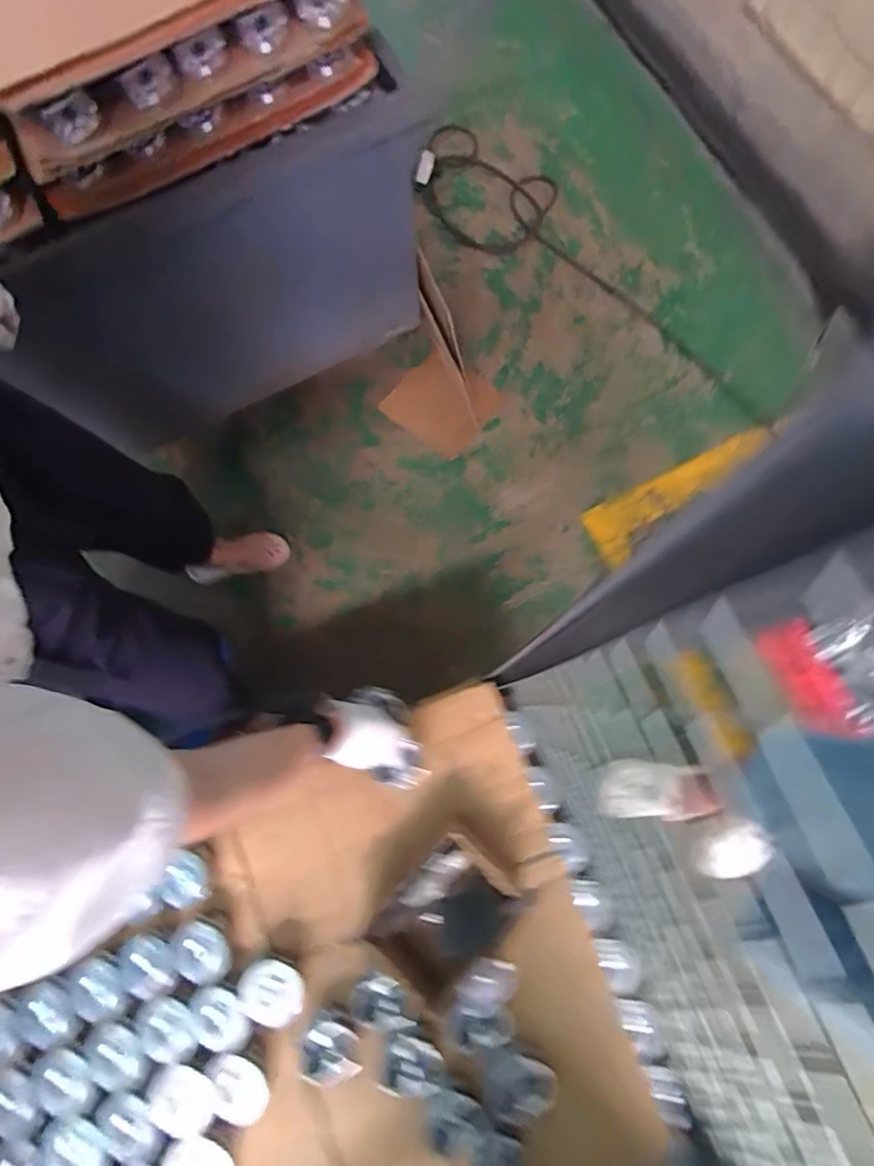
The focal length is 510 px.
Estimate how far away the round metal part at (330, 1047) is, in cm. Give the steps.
Edges: (330, 1008), (330, 1086)
Physical size: about 10.8 cm
Size in pixels = 1086 - 1008 = 78 px
Distance = focal length * physical size / size in pixels = 510 * 10.8 / 78 = 70.6 cm
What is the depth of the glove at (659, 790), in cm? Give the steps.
Edges: (597, 792), (719, 800)
Physical size: about 27.0 cm
Size in pixels = sqrt((719 - 597)^2 + (800 - 792)^2) = 122 px
Distance = focal length * physical size / size in pixels = 510 * 27.0 / 122 = 112.9 cm
